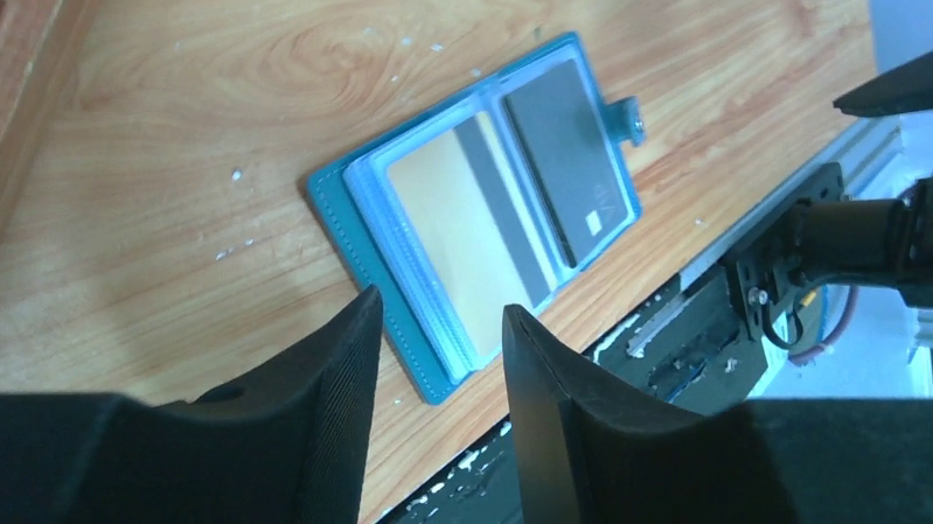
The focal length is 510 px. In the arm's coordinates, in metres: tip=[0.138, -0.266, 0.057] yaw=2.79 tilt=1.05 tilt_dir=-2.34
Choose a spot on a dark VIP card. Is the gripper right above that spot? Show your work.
Dark VIP card: pixel (552, 112)
Spot straight below the gripper: (371, 302)
Error right in the picture ≈ 0.082 m
Error up in the picture ≈ 0.085 m
Picture right, in the arm's axes = (cos(yaw), sin(yaw)) = (cos(2.79), sin(2.79)) = (-0.939, 0.344)
Picture up, in the arm's axes = (-sin(yaw), cos(yaw)) = (-0.344, -0.939)
Move = error right × picture right + error up × picture up = 0.082 × (-0.939, 0.344) + 0.085 × (-0.344, -0.939) = (-0.106, -0.052) m
Goal = tip + move = (0.138, -0.266) + (-0.106, -0.052) = (0.032, -0.318) m
Distance to move = √((-0.106)² + (-0.052)²) = 0.118 m
Lined up (within 0.02 m)? 0.118 ≥ 0.02, so no
